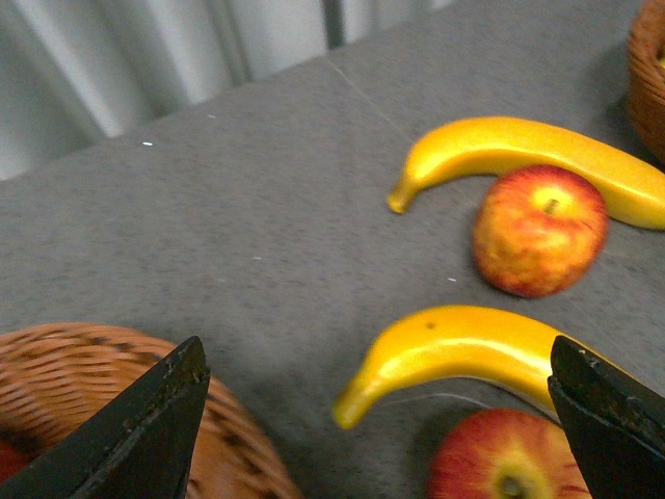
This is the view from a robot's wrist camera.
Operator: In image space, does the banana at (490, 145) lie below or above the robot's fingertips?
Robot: Above
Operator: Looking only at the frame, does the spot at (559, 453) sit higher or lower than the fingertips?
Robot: Lower
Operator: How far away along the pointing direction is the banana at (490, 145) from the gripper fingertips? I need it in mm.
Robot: 215 mm
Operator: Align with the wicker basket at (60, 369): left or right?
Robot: Left
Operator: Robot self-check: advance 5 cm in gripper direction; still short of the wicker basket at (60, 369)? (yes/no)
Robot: Yes
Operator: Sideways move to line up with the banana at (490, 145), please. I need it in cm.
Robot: 10.4 cm right
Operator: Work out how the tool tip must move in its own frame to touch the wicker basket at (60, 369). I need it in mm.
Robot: 141 mm left, 79 mm down, 68 mm forward
